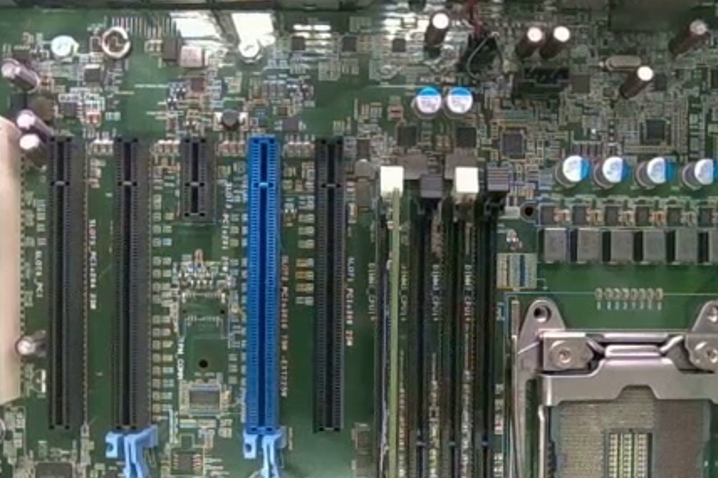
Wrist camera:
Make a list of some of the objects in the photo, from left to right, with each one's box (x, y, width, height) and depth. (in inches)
1. cylindrical capacitor: [0, 59, 40, 33]; 7.7 in
2. black expansion slot: [45, 136, 42, 295]; 8.0 in
3. black expansion slot: [112, 138, 39, 291]; 8.0 in
4. black memory slot: [312, 138, 35, 295]; 8.1 in
5. cylindrical capacitor: [413, 87, 30, 32]; 7.9 in
6. cylindrical capacitor: [515, 25, 30, 35]; 7.8 in
7. cylindrical capacitor: [592, 156, 35, 34]; 8.0 in
8. cylindrical capacitor: [619, 65, 37, 34]; 7.9 in
9. cylindrical capacitor: [636, 156, 37, 34]; 8.0 in
10. cylindrical capacitor: [669, 18, 41, 37]; 7.9 in

